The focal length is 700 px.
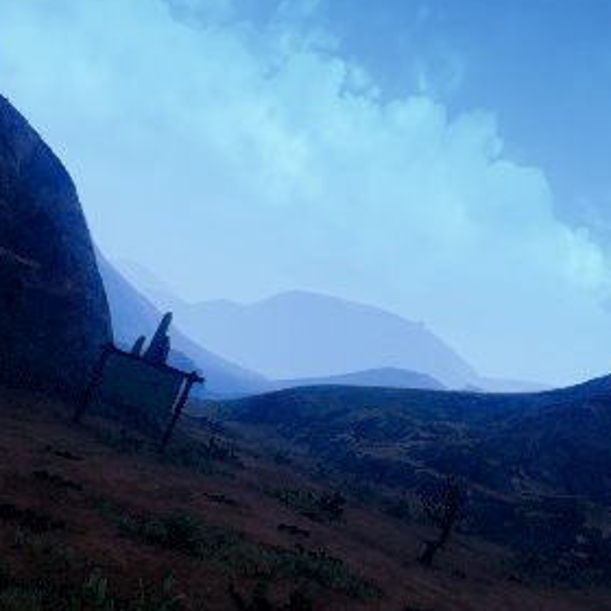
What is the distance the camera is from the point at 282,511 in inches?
690

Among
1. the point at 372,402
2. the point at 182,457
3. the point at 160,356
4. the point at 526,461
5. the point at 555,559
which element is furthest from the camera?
the point at 372,402

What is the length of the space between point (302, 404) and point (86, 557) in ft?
156

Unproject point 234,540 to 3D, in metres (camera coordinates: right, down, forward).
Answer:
(-0.99, 3.55, 12.16)

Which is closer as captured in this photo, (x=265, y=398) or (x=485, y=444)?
(x=485, y=444)

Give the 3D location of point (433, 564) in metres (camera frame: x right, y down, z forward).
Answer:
(3.09, 5.78, 17.19)

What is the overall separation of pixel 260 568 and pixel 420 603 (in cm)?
301

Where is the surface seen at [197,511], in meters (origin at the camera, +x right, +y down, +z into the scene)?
(-1.77, 3.49, 13.65)

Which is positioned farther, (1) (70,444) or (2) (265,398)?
(2) (265,398)

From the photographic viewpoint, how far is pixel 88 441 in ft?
59.3

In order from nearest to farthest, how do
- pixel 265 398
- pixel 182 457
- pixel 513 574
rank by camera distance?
pixel 513 574
pixel 182 457
pixel 265 398

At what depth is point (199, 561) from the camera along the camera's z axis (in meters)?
9.85

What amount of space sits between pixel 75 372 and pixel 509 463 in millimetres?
20360

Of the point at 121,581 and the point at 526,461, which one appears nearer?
the point at 121,581

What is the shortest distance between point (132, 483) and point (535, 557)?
1365 cm

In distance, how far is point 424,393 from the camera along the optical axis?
59.5 meters

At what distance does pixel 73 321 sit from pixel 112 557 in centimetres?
1879

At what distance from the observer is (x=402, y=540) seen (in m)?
19.9

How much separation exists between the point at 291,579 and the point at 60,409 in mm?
13027

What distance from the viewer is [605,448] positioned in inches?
1340

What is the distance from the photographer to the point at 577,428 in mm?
35868

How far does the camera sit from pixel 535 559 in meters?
21.5

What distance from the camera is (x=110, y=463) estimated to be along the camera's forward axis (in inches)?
628
